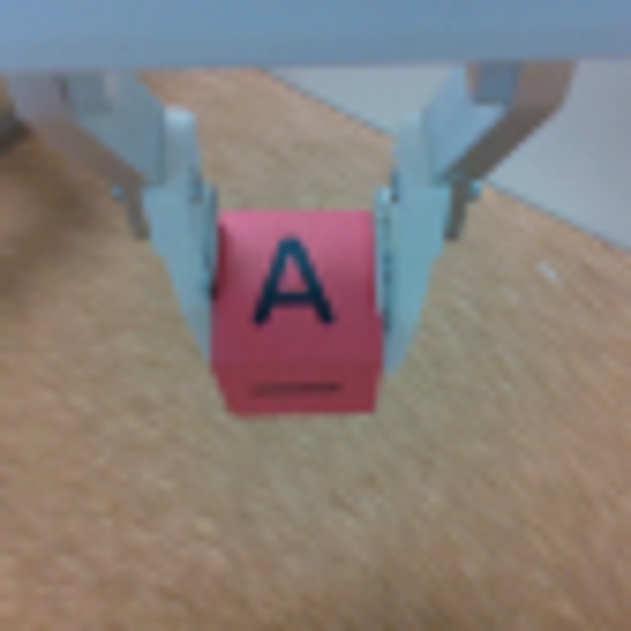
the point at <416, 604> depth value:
33.2 centimetres
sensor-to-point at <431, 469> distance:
36.7 centimetres
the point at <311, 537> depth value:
34.6 centimetres
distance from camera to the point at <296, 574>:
33.7 centimetres
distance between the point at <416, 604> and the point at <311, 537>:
5.2 centimetres
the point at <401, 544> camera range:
34.6 centimetres
